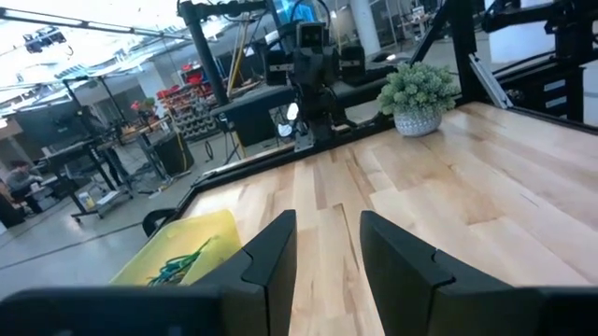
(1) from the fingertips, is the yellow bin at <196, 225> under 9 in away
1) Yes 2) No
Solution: 2
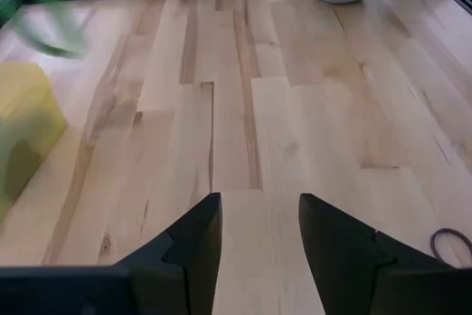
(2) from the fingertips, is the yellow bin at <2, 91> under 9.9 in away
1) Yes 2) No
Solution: 2
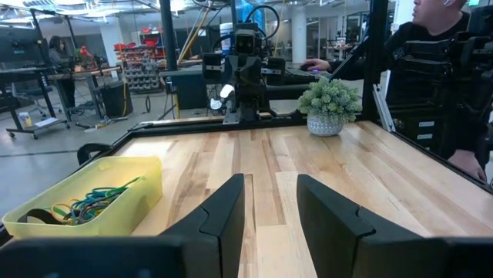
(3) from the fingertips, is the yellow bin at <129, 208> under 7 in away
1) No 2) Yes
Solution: 1
